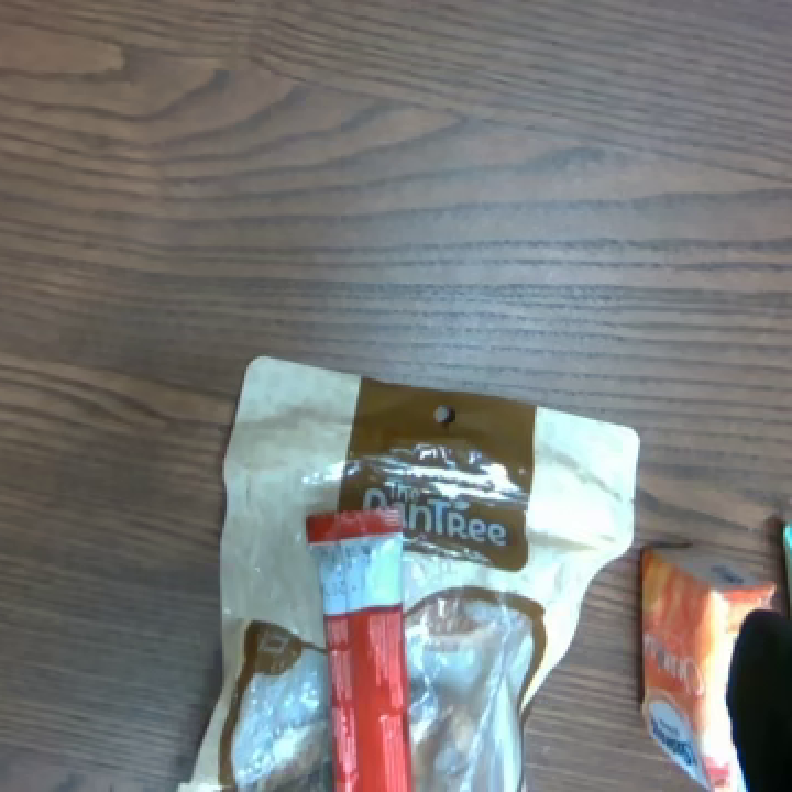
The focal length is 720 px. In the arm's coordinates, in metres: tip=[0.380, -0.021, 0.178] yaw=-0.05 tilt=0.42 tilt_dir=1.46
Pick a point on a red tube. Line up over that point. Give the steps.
Red tube: at (353, 537)
Going straight down, the gripper lands at: (329, 475)
Gap right in the image ≈ 0.008 m
Gap up in the image ≈ -0.021 m
Image right, in the arm's axes = (cos(yaw), sin(yaw)) = (cos(-0.05), sin(-0.05)) = (0.999, -0.050)
Image up, in the arm's axes = (-sin(yaw), cos(yaw)) = (0.050, 0.999)
Move = gap right * image right + gap up * image up = 0.008 * (0.999, -0.050) + (-0.021) * (0.050, 0.999) = (0.007, -0.021) m
New position = tip + move = (0.380, -0.021) + (0.007, -0.021) = (0.387, -0.042) m
Distance to move = sqrt(0.007^2 + (-0.021)^2) = 0.022 m
Lined up to begin with (within 0.02 m)? 0.022 >= 0.02, so no
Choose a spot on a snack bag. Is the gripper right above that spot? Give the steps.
Snack bag: at (504, 476)
Going straight down, the gripper lands at: (329, 475)
Gap right in the image ≈ 0.065 m
Gap up in the image ≈ -0.001 m
Image right, in the arm's axes = (cos(yaw), sin(yaw)) = (cos(-0.05), sin(-0.05)) = (0.999, -0.050)
Image up, in the arm's axes = (-sin(yaw), cos(yaw)) = (0.050, 0.999)
Move = gap right * image right + gap up * image up = 0.065 * (0.999, -0.050) + (-0.001) * (0.050, 0.999) = (0.065, -0.004) m
New position = tip + move = (0.380, -0.021) + (0.065, -0.004) = (0.445, -0.025) m
Distance to move = sqrt(0.065^2 + (-0.004)^2) = 0.065 m
Lined up (within 0.02 m)? 0.065 >= 0.02, so no
